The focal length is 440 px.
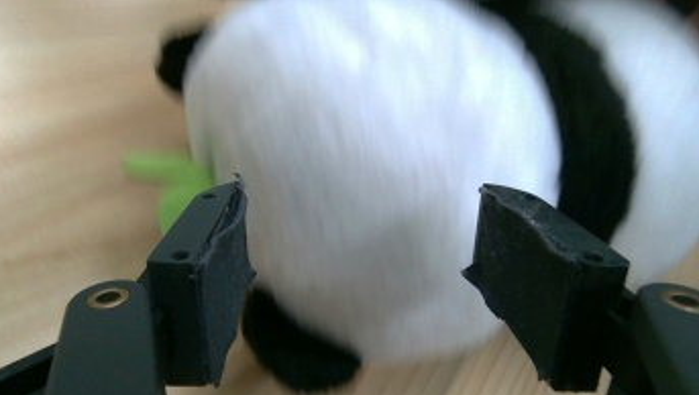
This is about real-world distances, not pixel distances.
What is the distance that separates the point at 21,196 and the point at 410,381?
6.40 inches

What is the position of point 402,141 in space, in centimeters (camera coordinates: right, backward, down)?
(1.4, -12.3, -1.5)

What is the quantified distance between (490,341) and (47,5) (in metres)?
0.285

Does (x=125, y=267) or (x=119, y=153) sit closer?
(x=125, y=267)

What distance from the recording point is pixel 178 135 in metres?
0.207

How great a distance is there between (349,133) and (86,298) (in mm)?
76

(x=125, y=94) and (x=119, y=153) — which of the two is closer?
(x=119, y=153)

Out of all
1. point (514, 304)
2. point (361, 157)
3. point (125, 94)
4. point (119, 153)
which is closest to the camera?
point (514, 304)

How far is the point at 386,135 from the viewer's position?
122mm

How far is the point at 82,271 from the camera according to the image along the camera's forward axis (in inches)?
5.64

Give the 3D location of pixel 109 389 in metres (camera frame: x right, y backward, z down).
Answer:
(-0.029, -0.050, 0.023)

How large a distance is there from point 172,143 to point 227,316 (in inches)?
5.49

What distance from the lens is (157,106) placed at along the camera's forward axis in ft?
0.699

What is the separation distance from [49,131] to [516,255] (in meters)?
0.183

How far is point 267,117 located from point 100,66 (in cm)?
14.3

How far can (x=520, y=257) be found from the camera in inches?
3.36

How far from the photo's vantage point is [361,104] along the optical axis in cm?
12.2

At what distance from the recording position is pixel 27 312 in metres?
0.127

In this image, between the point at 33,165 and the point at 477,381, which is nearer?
the point at 33,165

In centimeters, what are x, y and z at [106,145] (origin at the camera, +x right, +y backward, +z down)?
(-10.4, -18.3, -2.2)

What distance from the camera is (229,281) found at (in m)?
0.085

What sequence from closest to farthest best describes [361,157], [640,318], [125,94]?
1. [640,318]
2. [361,157]
3. [125,94]

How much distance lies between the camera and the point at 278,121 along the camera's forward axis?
12.3 cm
